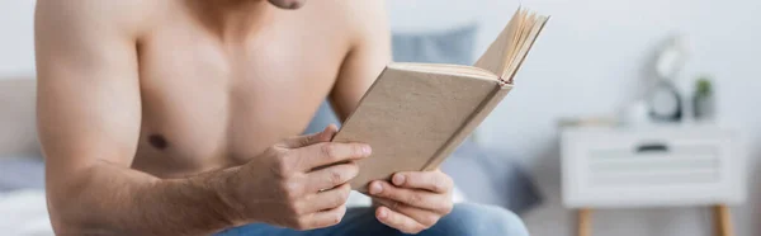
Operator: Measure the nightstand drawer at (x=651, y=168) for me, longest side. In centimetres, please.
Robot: 43 cm
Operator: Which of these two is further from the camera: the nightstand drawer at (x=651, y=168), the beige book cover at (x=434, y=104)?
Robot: The nightstand drawer
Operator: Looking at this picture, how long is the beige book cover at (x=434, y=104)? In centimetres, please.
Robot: 28 cm
